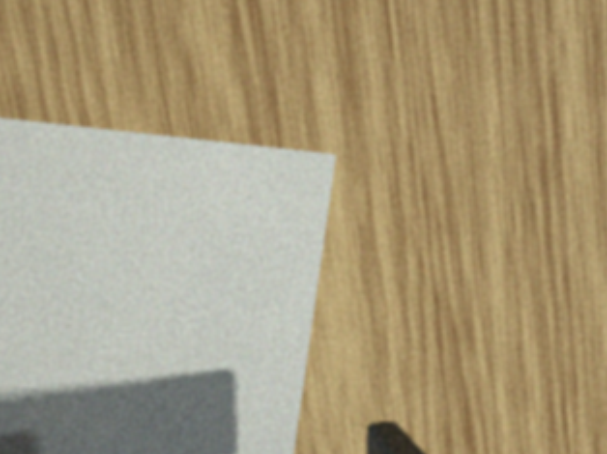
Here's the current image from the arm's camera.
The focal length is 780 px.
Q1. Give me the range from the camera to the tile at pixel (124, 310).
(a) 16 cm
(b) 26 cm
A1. (a) 16 cm

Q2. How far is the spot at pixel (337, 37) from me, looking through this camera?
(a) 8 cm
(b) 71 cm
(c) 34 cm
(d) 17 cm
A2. (d) 17 cm

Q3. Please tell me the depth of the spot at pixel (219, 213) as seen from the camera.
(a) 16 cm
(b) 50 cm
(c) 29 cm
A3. (a) 16 cm

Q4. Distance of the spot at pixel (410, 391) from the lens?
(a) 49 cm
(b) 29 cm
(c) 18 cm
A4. (c) 18 cm

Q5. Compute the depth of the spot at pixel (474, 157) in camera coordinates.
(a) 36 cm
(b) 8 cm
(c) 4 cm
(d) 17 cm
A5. (d) 17 cm

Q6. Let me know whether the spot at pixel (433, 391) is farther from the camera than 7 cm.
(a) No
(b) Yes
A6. (b) Yes

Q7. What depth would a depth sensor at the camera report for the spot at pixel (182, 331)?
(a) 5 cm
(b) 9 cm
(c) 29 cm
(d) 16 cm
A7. (d) 16 cm

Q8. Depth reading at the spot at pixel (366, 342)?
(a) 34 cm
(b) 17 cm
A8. (b) 17 cm

